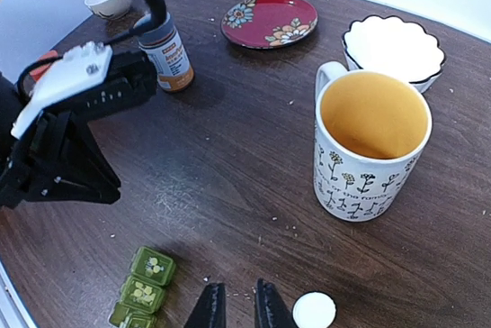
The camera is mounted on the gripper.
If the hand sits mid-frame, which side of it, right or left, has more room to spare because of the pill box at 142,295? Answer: Right
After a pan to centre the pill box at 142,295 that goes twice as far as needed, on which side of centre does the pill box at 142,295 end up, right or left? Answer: Right
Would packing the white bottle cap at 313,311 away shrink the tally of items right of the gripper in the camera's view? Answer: Yes
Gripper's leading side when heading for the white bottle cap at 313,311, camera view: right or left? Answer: Right
